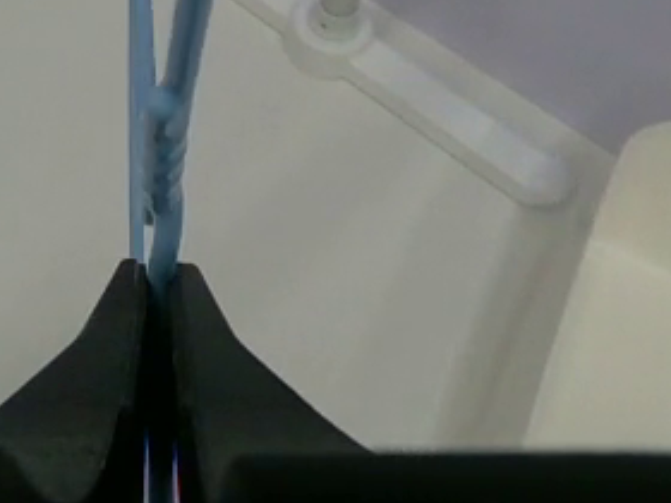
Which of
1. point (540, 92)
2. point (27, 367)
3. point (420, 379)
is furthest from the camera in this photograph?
point (540, 92)

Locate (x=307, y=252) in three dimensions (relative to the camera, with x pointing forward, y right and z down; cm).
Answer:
(57.7, -1.8, 0.0)

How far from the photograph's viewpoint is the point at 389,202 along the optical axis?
60.7 cm

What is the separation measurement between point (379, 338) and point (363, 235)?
0.067 meters

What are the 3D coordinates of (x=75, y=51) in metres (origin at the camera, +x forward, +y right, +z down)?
(0.606, -0.175, -0.135)

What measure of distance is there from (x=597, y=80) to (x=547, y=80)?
34mm

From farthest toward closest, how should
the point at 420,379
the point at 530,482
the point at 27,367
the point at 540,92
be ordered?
the point at 540,92
the point at 420,379
the point at 27,367
the point at 530,482

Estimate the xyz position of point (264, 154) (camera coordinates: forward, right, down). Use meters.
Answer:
(0.603, -0.046, -0.063)

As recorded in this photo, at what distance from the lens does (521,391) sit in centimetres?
48.7

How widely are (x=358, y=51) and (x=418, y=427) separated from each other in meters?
0.248

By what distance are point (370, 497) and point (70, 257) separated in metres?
0.530

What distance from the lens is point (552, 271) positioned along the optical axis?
0.591 metres

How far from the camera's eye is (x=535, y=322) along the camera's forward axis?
1.829ft

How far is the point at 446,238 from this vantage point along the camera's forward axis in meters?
0.604

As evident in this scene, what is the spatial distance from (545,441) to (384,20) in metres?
0.302

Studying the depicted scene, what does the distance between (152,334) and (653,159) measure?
0.480m

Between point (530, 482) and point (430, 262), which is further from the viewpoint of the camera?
point (430, 262)

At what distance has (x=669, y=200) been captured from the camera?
1.899ft

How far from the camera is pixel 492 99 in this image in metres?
0.657

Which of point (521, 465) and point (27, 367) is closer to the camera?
point (521, 465)

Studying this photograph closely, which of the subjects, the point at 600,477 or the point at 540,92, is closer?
the point at 600,477

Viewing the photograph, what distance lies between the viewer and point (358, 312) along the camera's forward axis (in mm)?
568

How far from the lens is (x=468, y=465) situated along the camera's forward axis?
36mm
